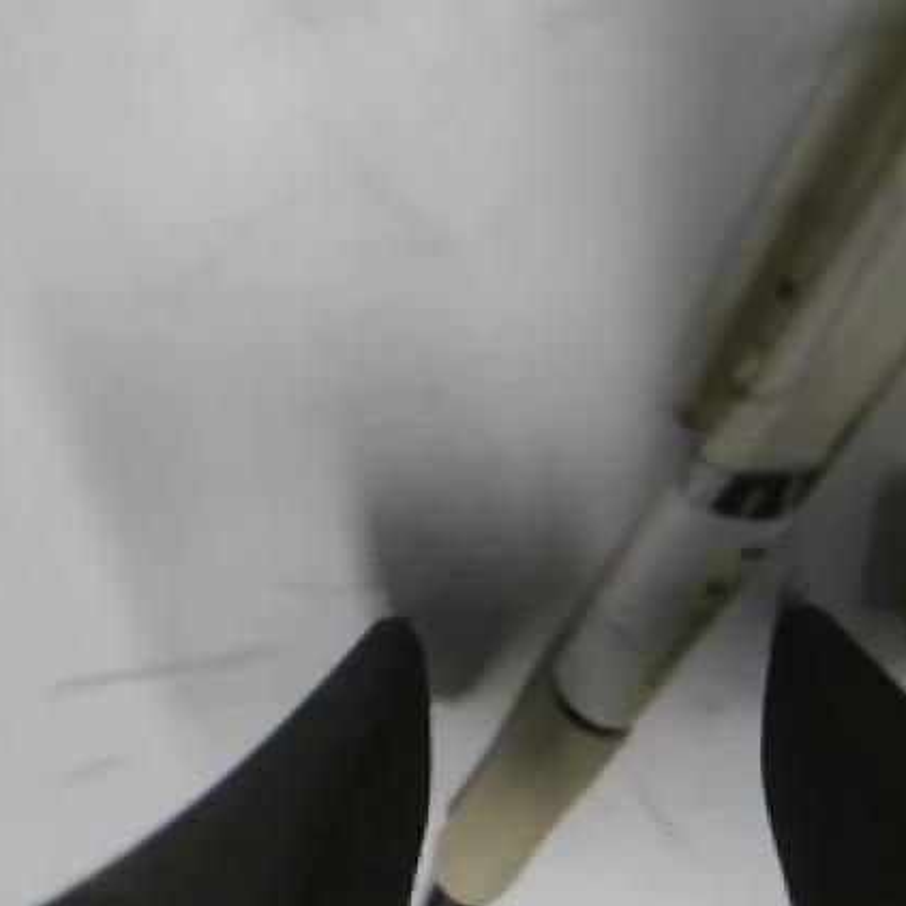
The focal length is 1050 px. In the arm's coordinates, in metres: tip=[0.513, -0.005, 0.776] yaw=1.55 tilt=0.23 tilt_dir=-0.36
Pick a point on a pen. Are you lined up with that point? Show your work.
Pen: pixel (859, 236)
Spot straight below the gripper: (598, 694)
Error right in the picture ≈ 0.021 m
Error up in the picture ≈ 0.056 m
Picture right, in the arm's axes = (cos(yaw), sin(yaw)) = (cos(1.55), sin(1.55)) = (0.021, 1.000)
Picture up, in the arm's axes = (-sin(yaw), cos(yaw)) = (-1.000, 0.021)
Move = error right · picture right + error up · picture up = 0.021 · (0.021, 1.000) + 0.056 · (-1.000, 0.021) = (-0.056, 0.022) m
New position = tip + move = (0.513, -0.005) + (-0.056, 0.022) = (0.457, 0.017) m
Distance to move = √((-0.056)² + 0.022²) = 0.060 m
Lined up (within 0.02 m)? 0.060 ≥ 0.02, so no
